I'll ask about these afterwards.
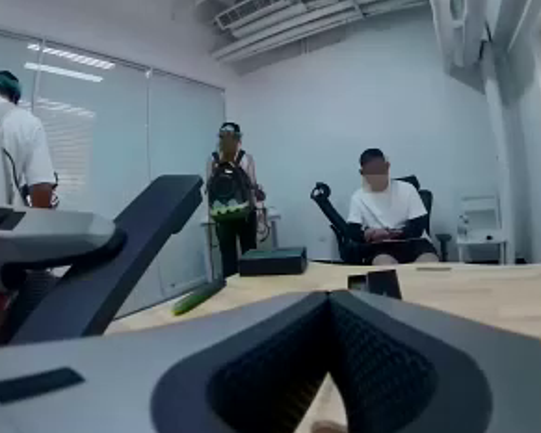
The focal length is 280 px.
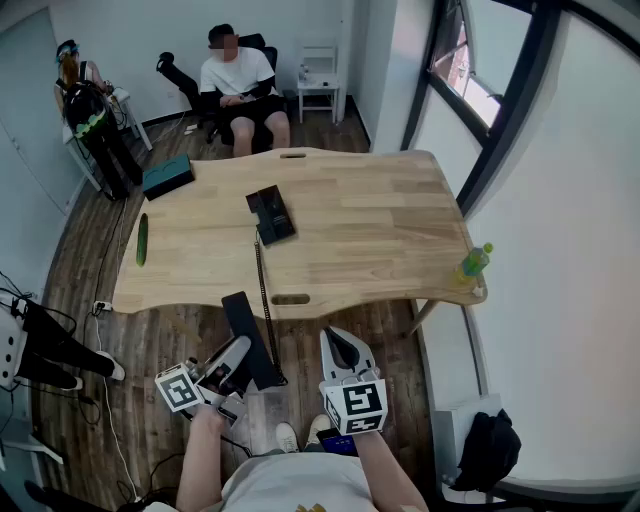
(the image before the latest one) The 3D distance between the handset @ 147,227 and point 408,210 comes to 1.73 m.
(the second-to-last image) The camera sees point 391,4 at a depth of 1.97 m.
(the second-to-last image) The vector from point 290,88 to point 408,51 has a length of 1.44 m.
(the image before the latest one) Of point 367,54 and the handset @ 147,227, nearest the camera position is the handset @ 147,227.
